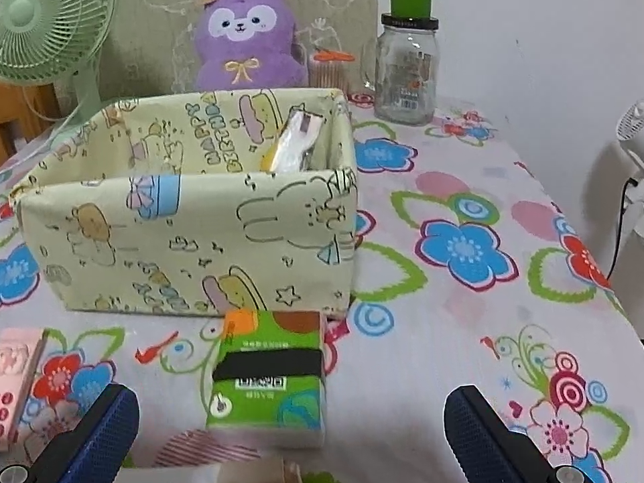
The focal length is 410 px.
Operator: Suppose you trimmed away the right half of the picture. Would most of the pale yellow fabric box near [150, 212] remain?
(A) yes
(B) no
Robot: (A) yes
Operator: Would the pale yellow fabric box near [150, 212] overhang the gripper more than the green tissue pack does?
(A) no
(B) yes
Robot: (B) yes
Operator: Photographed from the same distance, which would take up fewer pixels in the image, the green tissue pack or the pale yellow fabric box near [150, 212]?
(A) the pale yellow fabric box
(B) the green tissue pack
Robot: (B) the green tissue pack
